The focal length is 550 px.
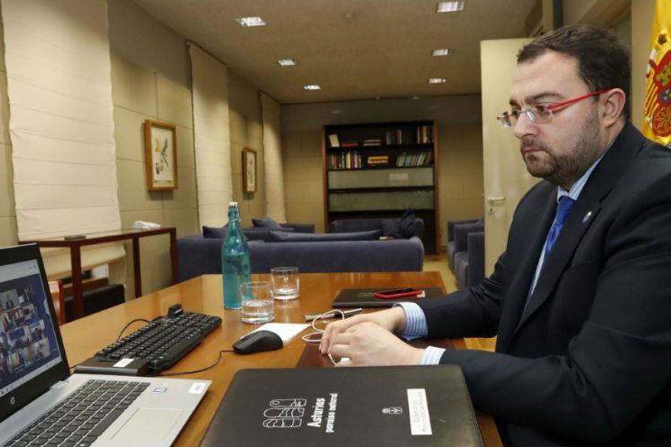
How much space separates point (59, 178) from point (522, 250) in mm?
3646

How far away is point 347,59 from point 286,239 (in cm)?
371

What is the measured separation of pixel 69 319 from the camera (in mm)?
3762

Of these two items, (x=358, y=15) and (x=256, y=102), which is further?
(x=256, y=102)

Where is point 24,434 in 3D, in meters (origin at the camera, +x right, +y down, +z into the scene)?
(-0.40, 0.27, 0.70)

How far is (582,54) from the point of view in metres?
1.13

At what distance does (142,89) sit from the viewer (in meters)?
5.31

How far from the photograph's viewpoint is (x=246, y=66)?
7.50 m

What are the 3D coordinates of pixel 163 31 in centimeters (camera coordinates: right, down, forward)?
(-177, -197, 575)

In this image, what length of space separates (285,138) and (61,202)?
6.68 metres

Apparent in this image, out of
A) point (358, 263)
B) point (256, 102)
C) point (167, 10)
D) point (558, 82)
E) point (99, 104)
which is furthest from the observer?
point (256, 102)

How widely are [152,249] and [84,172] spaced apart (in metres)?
1.24

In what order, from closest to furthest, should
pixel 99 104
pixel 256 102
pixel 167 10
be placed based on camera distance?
pixel 99 104
pixel 167 10
pixel 256 102

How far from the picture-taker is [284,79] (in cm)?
835

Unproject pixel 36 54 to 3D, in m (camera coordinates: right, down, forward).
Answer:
(-2.03, -1.15, 3.80)

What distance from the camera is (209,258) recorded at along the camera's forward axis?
4.98m

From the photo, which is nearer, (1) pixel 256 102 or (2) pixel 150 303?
(2) pixel 150 303

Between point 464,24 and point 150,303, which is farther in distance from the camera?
point 464,24

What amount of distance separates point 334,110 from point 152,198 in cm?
547

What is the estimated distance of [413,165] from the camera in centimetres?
1004

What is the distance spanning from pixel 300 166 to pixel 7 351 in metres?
9.73

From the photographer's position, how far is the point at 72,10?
4224 mm

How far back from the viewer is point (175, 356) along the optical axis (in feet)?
3.58
